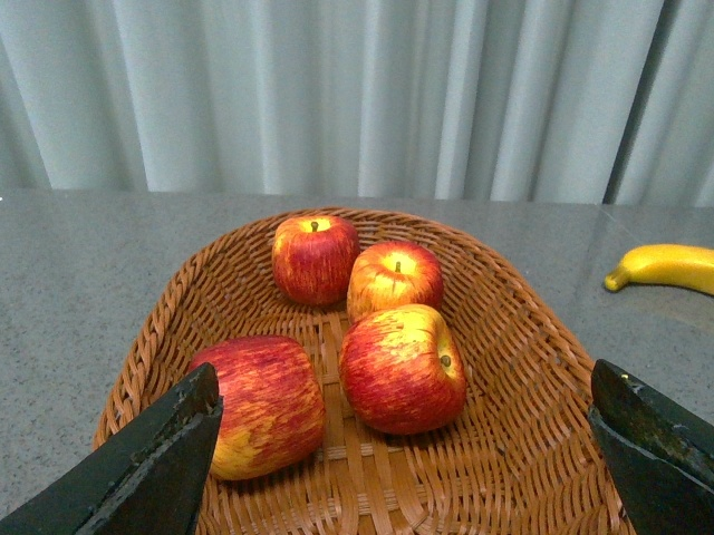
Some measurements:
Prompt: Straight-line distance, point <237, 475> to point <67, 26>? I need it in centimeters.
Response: approx. 59.5 cm

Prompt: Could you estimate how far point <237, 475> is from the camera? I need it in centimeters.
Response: approx. 20.7 cm

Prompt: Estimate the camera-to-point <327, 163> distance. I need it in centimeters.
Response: approx. 63.8 cm

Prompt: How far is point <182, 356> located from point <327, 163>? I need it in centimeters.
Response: approx. 43.7 cm

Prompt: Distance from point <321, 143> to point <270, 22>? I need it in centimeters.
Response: approx. 16.2 cm

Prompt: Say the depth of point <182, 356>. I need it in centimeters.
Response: approx. 25.8 cm

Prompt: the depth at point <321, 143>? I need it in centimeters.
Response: approx. 62.2 cm

